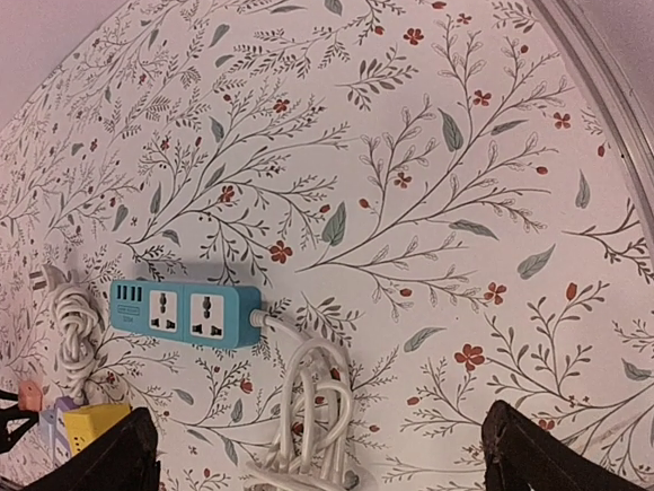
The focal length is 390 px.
1. Check which of the surface at (523, 305) and the surface at (263, 245) is farther from the camera. Answer in a sentence.
Measured from the camera, the farther of the surface at (523, 305) and the surface at (263, 245) is the surface at (263, 245).
2. The surface at (401, 167) is how far from the camera? Give it in centimetres. No need to be exact. Answer in a sentence.
The z-distance from the camera to the surface at (401, 167) is 27 cm.
3. Judging by depth only, is the surface at (556, 132) nearer to the viewer than the surface at (121, 255)?
Yes
4. Compute the depth of the surface at (308, 386) in camera coordinates. Give it in centimetres. No need to be exact. Answer in a sentence.
From where the picture was taken, the surface at (308, 386) is about 25 cm away.
